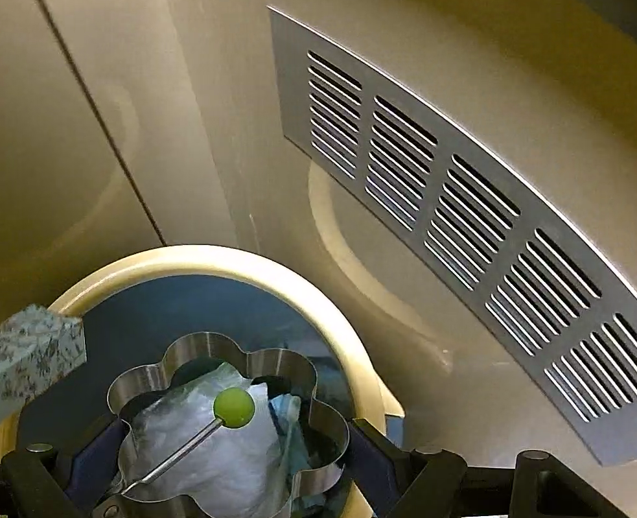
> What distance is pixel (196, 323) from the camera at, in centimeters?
Pixel (196, 323) sits about 42 cm away.
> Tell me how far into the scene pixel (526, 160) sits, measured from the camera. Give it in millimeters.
139 mm from the camera.
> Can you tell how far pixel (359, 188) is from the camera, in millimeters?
Somewhere near 236 mm.
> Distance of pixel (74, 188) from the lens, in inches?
12 in.
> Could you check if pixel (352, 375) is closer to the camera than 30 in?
yes
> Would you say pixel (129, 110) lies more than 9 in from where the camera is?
yes
